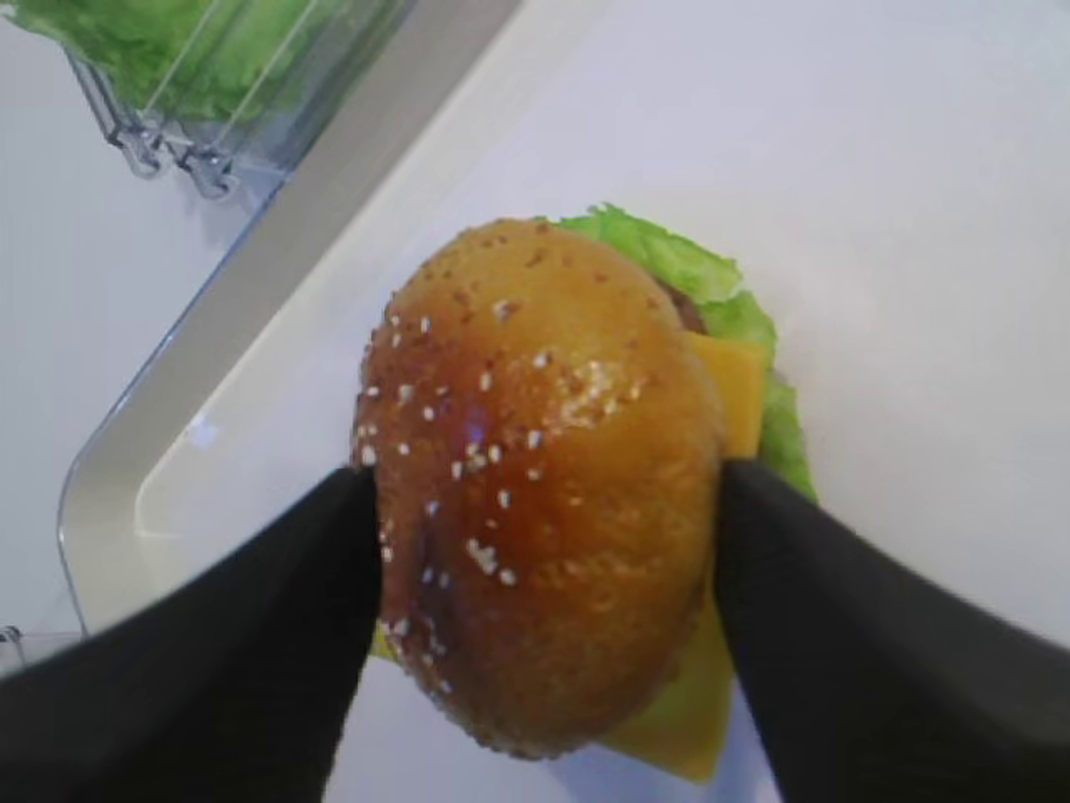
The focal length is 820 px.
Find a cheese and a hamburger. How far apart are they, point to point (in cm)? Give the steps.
Cheese: pixel (696, 703), depth ≈ 14.7 cm
Hamburger: pixel (540, 485), depth ≈ 10.8 cm
Gap in the image plane ≈ 5.2 cm
Depth gap = 14.7 - 10.8 = 3.9 cm
Total distance = sqrt(gap in the image plane^2 + depth gap^2) = sqrt(5.2^2 + 3.9^2) = 6.5 cm
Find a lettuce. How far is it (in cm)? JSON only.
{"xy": [713, 286], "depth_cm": 17.3}
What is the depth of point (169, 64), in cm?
24.5
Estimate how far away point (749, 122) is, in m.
0.206
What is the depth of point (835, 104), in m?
0.194
